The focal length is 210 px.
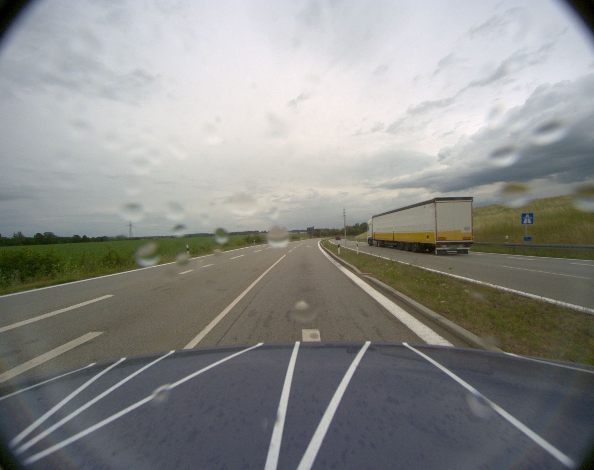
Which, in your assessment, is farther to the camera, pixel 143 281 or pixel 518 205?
pixel 518 205

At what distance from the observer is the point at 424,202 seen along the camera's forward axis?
1572 cm

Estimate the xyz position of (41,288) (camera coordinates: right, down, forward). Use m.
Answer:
(-9.68, 1.90, 7.86)

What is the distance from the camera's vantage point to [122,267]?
11381mm

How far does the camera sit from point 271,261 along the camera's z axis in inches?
530

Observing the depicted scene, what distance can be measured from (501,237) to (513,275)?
61.8 ft

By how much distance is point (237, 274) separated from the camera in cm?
903

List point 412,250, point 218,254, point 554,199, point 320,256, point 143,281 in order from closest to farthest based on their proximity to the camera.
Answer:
1. point 143,281
2. point 320,256
3. point 412,250
4. point 218,254
5. point 554,199

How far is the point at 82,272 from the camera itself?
9.57m

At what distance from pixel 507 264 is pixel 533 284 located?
595 centimetres

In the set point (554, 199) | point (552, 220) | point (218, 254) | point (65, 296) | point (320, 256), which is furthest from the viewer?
point (554, 199)

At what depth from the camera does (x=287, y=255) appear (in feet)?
56.6

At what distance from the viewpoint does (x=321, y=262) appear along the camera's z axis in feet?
42.5

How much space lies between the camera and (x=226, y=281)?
7833 millimetres

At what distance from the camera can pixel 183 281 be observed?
26.0ft

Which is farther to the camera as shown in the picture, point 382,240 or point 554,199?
point 554,199

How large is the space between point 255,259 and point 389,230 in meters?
15.2

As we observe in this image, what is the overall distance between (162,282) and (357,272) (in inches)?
299

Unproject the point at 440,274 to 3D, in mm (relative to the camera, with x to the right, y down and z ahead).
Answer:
(5548, 1458, 8129)

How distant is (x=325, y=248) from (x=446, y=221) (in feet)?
41.7

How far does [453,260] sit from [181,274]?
1498cm

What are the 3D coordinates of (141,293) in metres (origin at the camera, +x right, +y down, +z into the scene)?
(-4.66, 1.68, 6.22)

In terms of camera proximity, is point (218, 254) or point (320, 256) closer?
point (320, 256)
